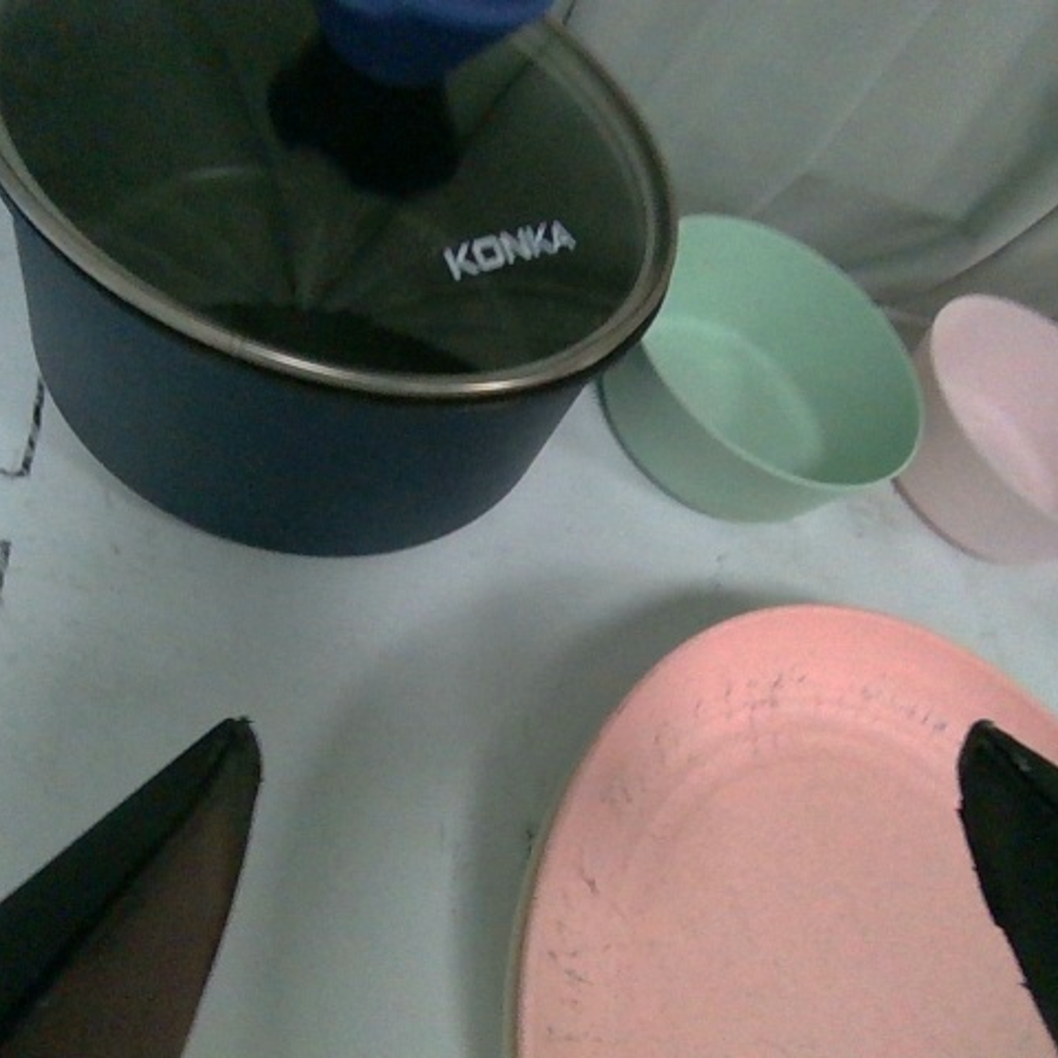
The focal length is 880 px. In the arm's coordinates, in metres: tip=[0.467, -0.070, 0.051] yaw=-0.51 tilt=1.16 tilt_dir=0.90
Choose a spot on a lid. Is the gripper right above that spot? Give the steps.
Lid: pixel (508, 247)
Going straight down, the gripper lands at: (336, 937)
Offset right in the picture ~ 0.001 m
Offset up in the picture ~ 0.129 m
Picture right, in the arm's axes = (cos(yaw), sin(yaw)) = (cos(-0.51), sin(-0.51)) = (0.873, -0.488)
Picture up, in the arm's axes = (-sin(yaw), cos(yaw)) = (0.488, 0.873)
Move = offset right * picture right + offset up * picture up = 0.001 * (0.873, -0.488) + 0.129 * (0.488, 0.873) = (0.064, 0.112) m
Goal = tip + move = (0.467, -0.070) + (0.064, 0.112) = (0.531, 0.042) m
Distance to move = sqrt(0.064**2 + 0.112**2) = 0.129 m
Lined up (within 0.02 m)? 0.129 >= 0.02, so no
